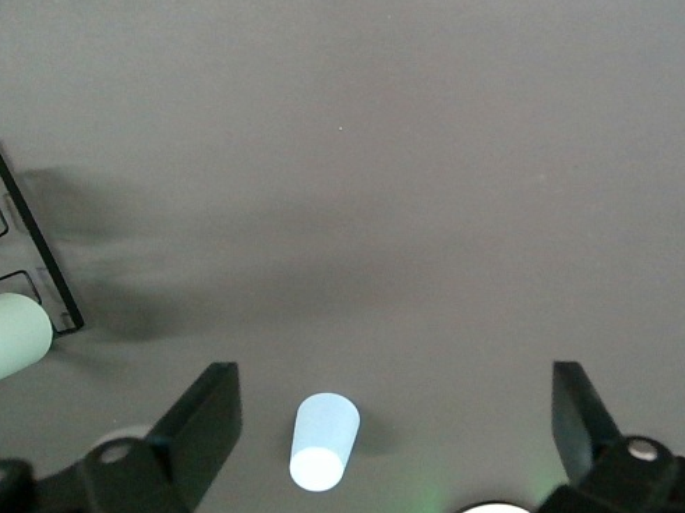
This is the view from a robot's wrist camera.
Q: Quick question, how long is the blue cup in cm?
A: 10.7cm
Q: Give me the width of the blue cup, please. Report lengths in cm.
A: 6.6cm
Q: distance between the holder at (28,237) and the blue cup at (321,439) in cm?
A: 38.7cm
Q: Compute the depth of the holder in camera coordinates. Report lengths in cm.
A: 58.3cm
